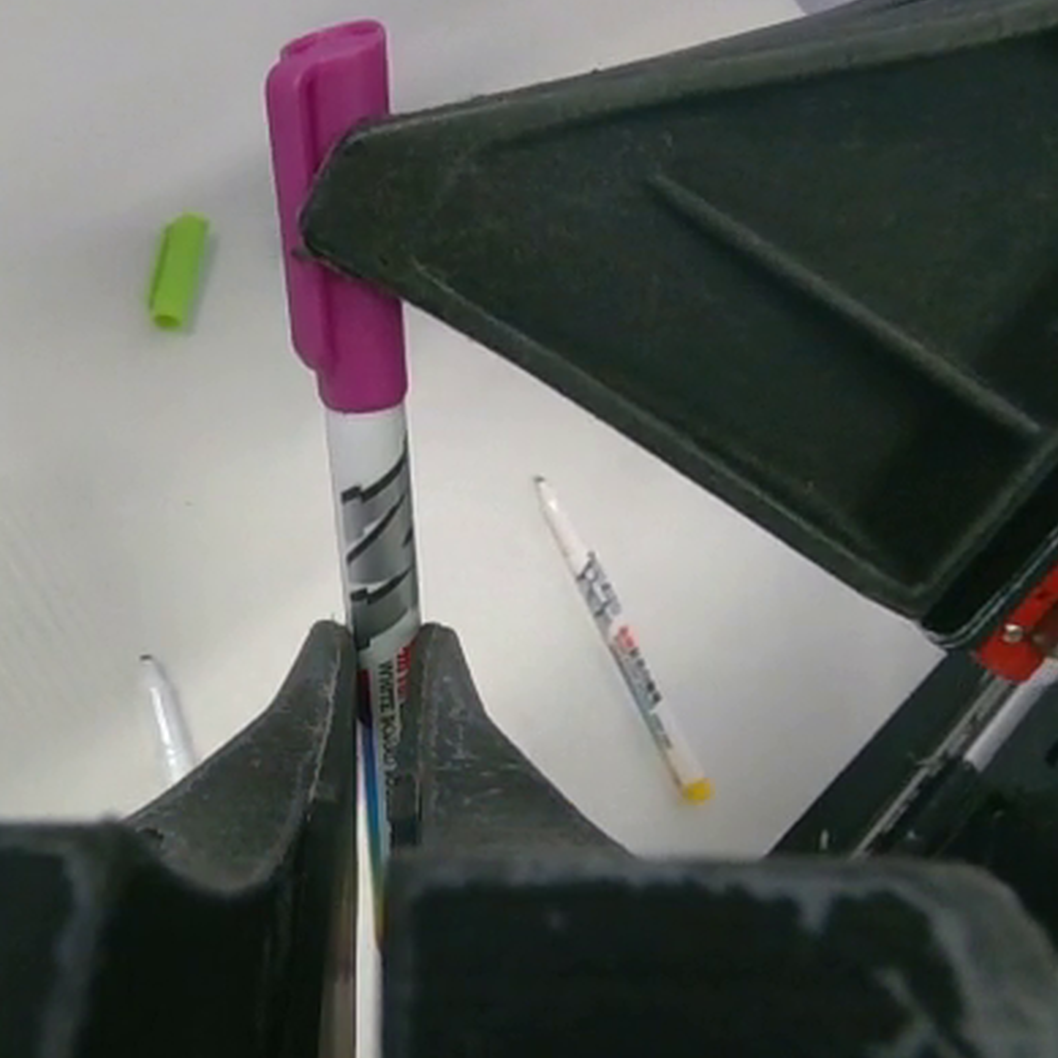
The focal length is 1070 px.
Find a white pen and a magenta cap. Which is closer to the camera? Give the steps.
White pen: pixel (586, 569), depth ≈ 39.3 cm
Magenta cap: pixel (330, 74), depth ≈ 10.8 cm
Depths: 10.8 < 39.3
Answer: magenta cap
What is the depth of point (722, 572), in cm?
42.4
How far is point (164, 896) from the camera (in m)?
0.04
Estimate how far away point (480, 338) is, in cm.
11.3
